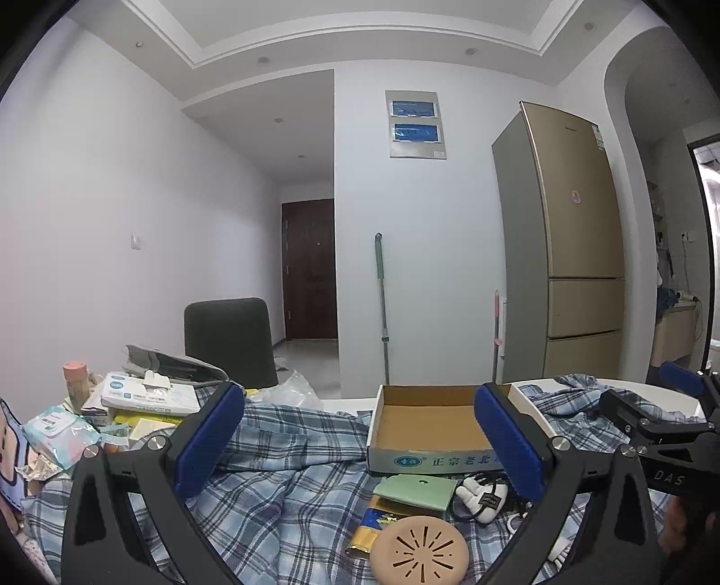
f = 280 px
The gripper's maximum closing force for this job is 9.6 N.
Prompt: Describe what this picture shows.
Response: A gripper is held over a cluttered table with a plaid cloth, in a white-walled room with a chair, a tall fridge and a dark door.

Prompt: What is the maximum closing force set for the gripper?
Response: The maximum closing force is 9.6 N.

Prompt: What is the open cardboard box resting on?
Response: The open cardboard box is on the table with the plaid cloth.

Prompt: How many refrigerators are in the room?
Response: One

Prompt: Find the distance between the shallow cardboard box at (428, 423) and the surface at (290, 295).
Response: 400 centimetres

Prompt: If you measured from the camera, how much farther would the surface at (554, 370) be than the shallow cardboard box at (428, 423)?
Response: 56 centimetres

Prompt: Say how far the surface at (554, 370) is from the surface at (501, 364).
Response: 51 centimetres

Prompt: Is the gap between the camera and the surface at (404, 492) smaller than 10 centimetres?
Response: no

